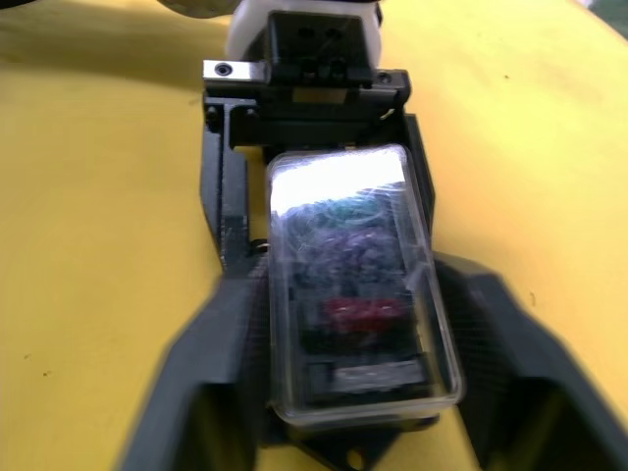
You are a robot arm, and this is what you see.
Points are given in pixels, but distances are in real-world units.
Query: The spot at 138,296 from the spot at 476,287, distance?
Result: about 3.7 in
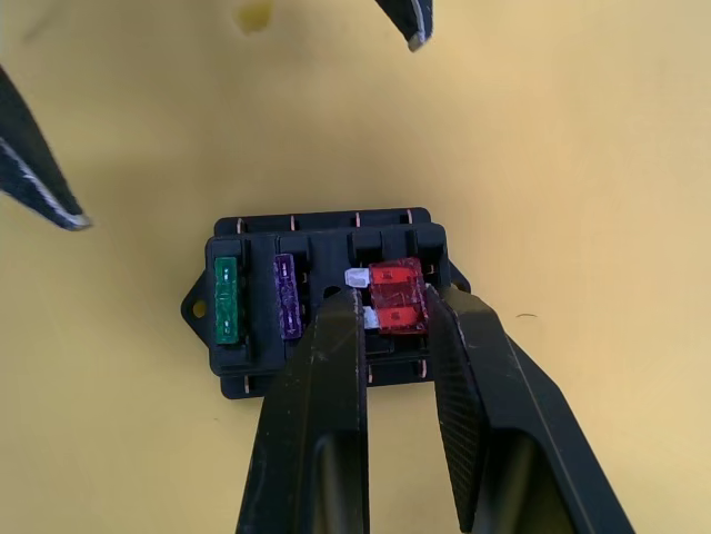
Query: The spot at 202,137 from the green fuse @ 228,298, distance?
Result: about 2.2 in
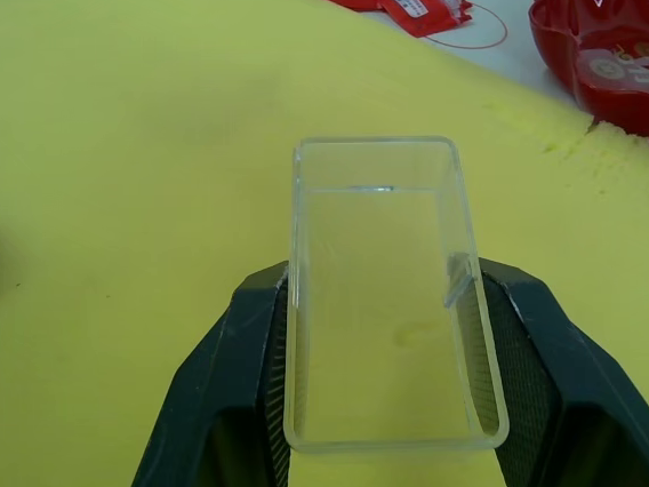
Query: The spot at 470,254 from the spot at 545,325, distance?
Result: about 1.0 in
